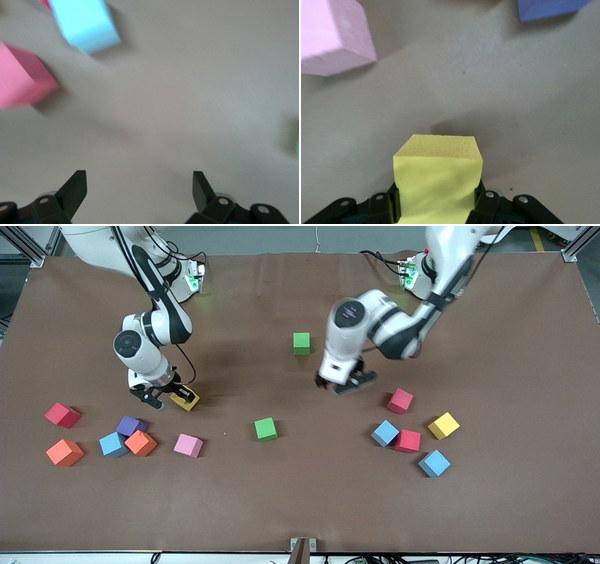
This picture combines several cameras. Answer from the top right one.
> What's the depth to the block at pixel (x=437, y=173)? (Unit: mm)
Approximately 119 millimeters.
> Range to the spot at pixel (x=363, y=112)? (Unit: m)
Approximately 0.201 meters.
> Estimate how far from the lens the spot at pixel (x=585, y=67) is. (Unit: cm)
Approximately 18.6 centimeters.
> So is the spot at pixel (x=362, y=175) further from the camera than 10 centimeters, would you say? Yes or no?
Yes.
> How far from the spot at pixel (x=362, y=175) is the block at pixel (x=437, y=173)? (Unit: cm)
Approximately 13.5 centimeters.
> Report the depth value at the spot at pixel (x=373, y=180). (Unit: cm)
Approximately 20.9 centimeters.
